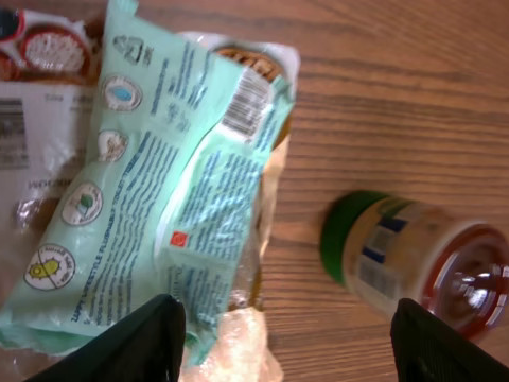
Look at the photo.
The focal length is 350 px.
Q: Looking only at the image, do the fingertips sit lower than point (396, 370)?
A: no
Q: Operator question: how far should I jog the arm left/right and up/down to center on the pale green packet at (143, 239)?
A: 5.0 cm to the left, then 0.3 cm up
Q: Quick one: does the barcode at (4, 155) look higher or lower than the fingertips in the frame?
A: higher
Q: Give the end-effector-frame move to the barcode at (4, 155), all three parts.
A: 9.3 cm to the left, then 3.3 cm up, then 3.6 cm forward
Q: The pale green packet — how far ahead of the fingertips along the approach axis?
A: 3.2 cm
